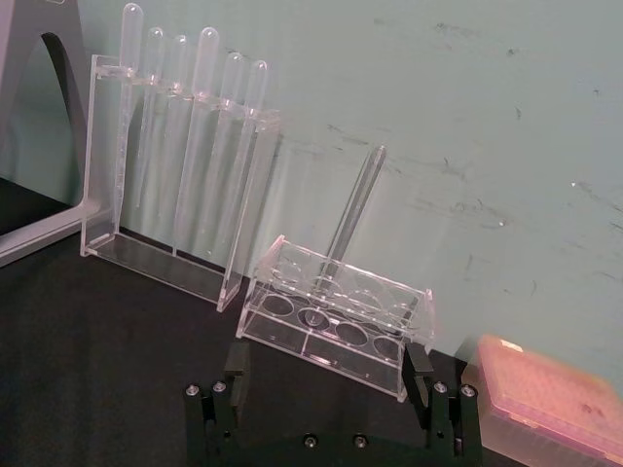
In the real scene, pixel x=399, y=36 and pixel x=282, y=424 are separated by 31.1cm, point to point.
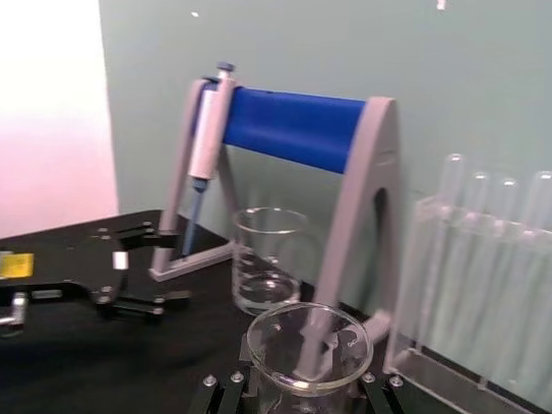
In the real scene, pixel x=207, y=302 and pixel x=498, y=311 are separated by 33.1cm, point to point.
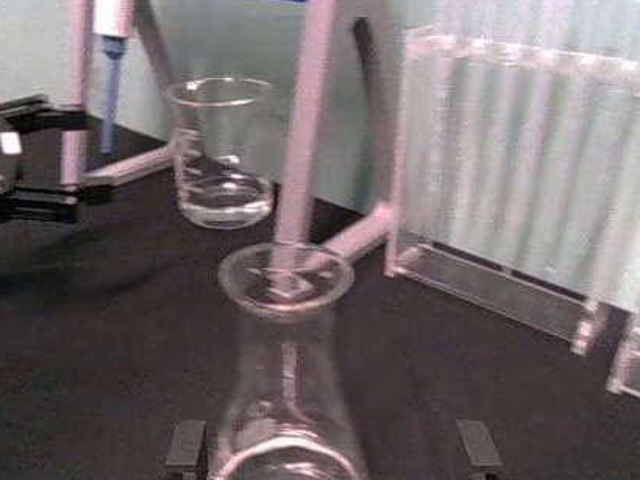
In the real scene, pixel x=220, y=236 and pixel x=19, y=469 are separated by 26.4cm, point to point.
